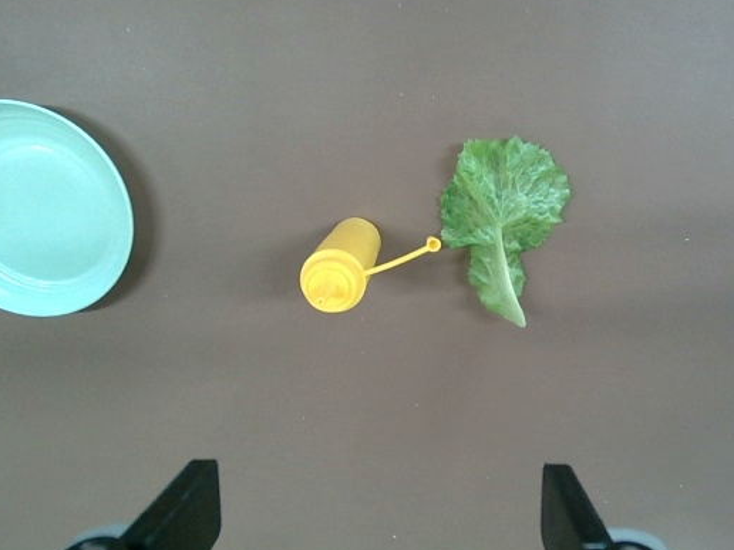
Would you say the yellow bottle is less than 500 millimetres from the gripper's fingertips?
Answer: Yep.
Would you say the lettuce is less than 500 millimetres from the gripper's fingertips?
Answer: Yep.
